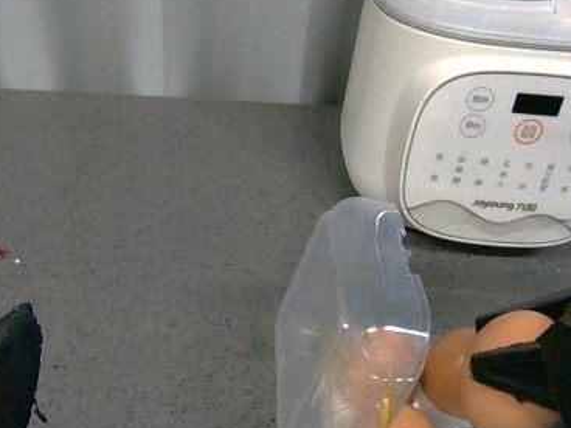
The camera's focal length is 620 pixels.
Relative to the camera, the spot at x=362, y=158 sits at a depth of 19 inches.
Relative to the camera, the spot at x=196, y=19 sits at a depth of 25 inches.
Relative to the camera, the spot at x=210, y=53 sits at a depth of 26 inches.
